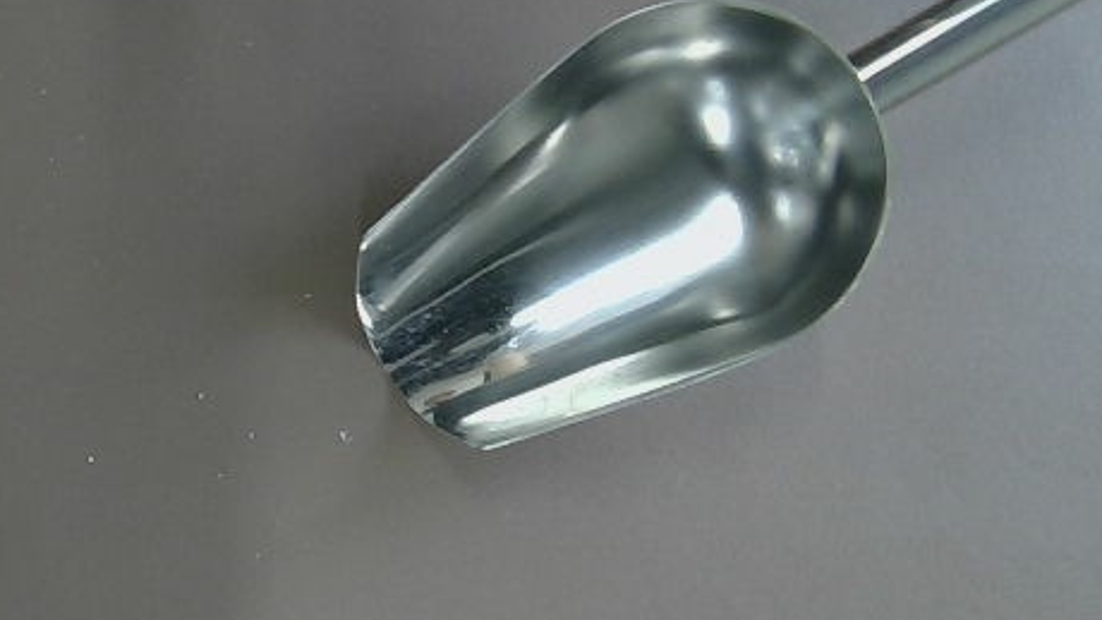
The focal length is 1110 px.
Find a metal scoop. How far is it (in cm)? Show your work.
Pixel: (631, 231)
Opposite edges: (699, 2), (854, 277)
Size in pixels = sqrt((854 - 699)^2 + (277 - 2)^2) = 316 px
Actual size: about 8.4 cm
Distance = focal length * actual size / size in pixels = 1110 * 8.4 / 316 = 29.5 cm
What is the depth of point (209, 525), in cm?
33.0
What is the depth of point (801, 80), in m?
0.293
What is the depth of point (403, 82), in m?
0.332
